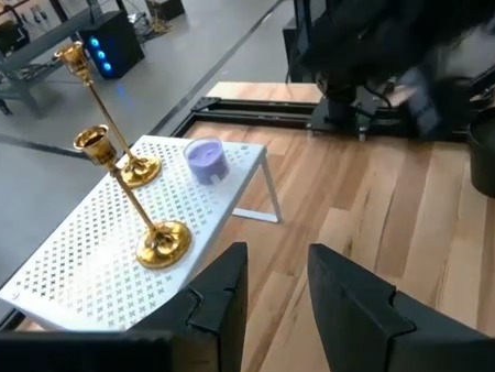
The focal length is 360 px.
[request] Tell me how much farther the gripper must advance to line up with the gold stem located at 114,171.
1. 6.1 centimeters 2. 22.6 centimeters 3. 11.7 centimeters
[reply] 2.
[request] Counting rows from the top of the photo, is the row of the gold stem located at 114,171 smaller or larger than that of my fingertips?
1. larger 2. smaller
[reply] 2.
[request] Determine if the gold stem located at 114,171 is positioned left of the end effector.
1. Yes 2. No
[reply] 1.
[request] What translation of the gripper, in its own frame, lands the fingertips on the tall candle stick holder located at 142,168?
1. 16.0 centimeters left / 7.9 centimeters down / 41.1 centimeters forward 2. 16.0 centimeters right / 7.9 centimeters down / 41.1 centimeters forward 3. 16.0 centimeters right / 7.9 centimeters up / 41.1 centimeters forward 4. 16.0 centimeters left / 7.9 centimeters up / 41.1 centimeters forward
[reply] 1.
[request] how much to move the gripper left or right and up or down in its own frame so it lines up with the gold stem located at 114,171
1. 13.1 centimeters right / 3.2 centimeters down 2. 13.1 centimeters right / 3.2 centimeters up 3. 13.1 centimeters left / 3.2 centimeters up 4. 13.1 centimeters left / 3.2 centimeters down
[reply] 4.
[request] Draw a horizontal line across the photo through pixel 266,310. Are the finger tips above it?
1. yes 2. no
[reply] 1.
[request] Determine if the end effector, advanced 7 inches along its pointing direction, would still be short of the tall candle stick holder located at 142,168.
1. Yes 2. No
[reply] 1.
